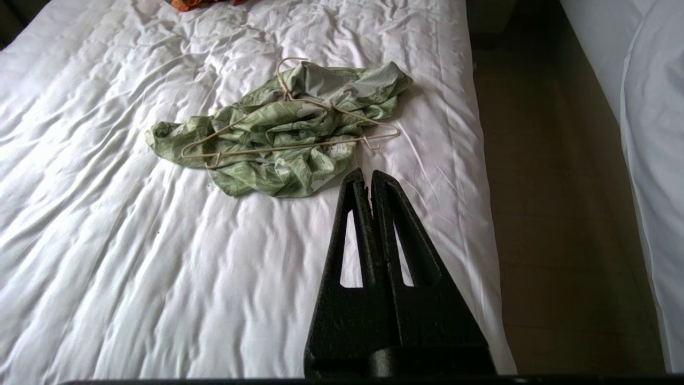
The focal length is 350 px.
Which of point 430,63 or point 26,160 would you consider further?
point 430,63

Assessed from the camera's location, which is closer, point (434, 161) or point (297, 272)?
point (297, 272)

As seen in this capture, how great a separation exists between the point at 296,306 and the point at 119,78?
0.678 meters

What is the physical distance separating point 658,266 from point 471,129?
58.1cm

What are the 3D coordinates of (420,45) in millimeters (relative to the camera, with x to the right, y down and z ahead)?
(191, -367, 844)

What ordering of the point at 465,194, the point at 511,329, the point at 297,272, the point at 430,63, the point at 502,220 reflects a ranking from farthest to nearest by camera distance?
1. the point at 502,220
2. the point at 511,329
3. the point at 430,63
4. the point at 465,194
5. the point at 297,272

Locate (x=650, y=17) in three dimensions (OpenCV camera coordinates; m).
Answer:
(0.873, -0.503, 0.968)

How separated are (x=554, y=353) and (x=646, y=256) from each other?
0.404m

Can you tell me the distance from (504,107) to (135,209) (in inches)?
64.03

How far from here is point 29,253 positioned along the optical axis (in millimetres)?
547

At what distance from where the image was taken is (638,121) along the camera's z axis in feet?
2.946

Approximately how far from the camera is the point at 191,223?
581 millimetres

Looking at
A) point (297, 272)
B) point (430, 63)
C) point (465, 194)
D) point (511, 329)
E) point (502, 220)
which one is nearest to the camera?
point (297, 272)

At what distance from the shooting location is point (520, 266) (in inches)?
47.37

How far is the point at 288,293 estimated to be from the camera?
513 mm

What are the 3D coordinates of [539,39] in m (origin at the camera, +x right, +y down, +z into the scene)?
(1.056, -0.830, 1.825)

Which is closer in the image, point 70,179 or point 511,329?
point 70,179

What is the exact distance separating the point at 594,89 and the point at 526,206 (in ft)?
1.715

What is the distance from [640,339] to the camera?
104.3 cm

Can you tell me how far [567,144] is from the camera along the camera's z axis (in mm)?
1516

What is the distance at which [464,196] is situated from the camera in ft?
1.992

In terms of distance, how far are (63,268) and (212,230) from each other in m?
0.230

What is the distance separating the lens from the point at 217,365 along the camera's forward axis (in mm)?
463
